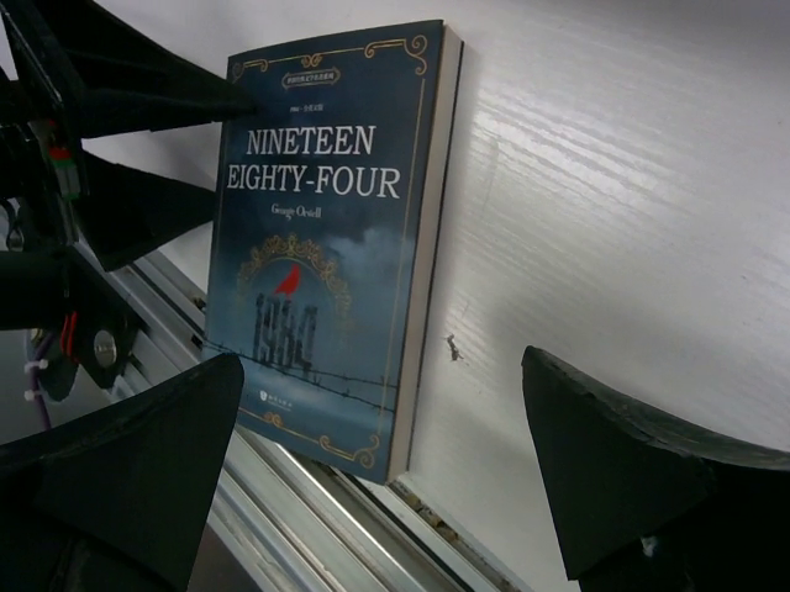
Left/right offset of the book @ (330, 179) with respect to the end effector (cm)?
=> Left: 2.6 centimetres
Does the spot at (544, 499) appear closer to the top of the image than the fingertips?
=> No
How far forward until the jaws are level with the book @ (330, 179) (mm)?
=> 115 millimetres
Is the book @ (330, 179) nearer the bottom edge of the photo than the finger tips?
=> No
